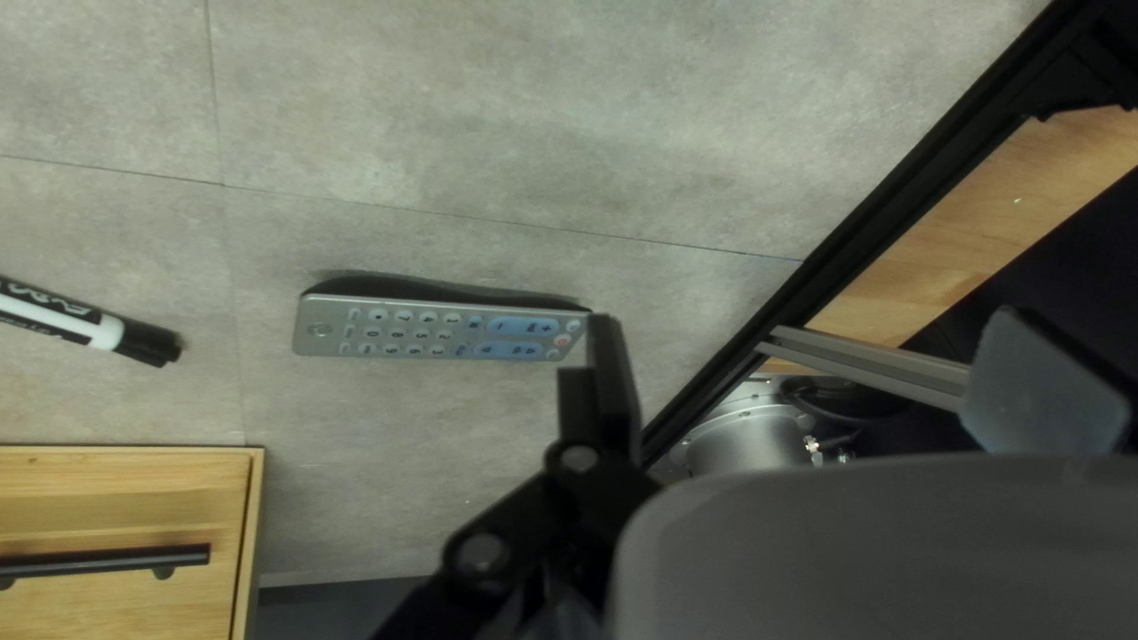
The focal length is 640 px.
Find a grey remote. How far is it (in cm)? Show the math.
Location: (428, 323)
Edges: (440, 359), (442, 286)
Apparent size = √((442 - 440)² + (359 - 286)²) = 73 px
Actual size ≈ 3.9 cm
Distance from the camera = focal length × actual size / apparent size = 640 × 3.9 / 73 = 34.2 cm
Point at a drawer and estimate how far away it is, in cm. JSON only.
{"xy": [92, 498], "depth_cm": 38.9}
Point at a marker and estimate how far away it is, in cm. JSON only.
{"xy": [41, 312], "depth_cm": 28.4}
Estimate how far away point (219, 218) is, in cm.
27.3
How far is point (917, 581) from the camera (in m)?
0.070
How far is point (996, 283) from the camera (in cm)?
41.9
